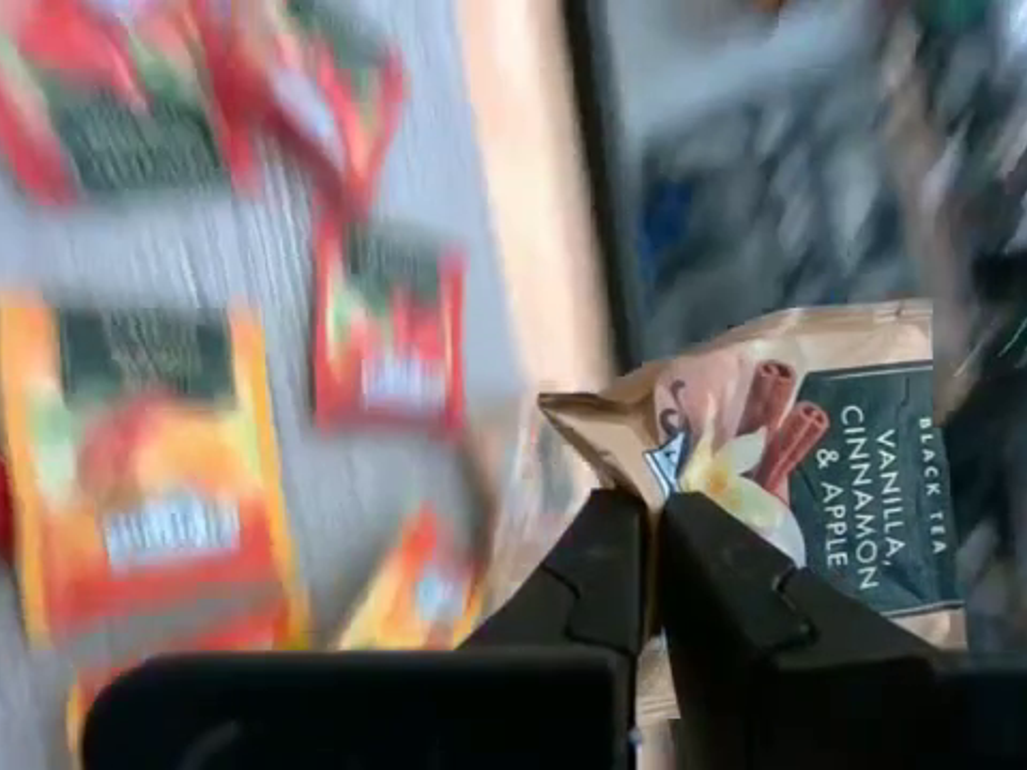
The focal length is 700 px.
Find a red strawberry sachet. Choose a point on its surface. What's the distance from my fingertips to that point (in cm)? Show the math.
Where the fingertips would meet: pixel (644, 508), depth ≈ 10.9 cm
Red strawberry sachet: pixel (390, 274), depth ≈ 25.5 cm
Ahead = object depth − fingertip depth = 25.5 − 10.9 = 14.6 cm
Right of the fingertips ≈ -7.9 cm
Down from the fingertips ≈ -6.1 cm
Total distance = √(ahead² + right² + down²) = √(14.6² + (-7.9)² + (-6.1)²) = 17.7 cm
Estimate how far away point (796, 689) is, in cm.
5.3
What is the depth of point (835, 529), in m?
0.114
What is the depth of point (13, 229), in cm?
15.7
